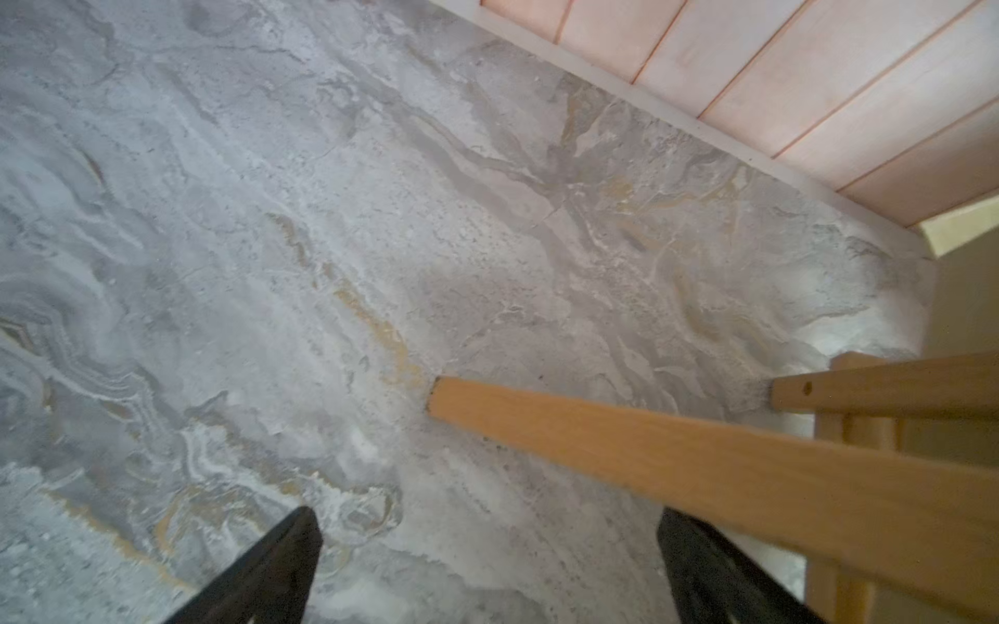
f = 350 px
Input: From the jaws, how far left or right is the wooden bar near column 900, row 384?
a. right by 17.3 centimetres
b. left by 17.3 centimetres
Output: a
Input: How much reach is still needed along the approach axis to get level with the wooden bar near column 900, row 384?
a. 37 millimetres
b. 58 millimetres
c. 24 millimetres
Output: b
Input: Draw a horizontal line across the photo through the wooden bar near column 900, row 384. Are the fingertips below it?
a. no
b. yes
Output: b
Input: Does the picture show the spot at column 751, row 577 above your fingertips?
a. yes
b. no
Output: b
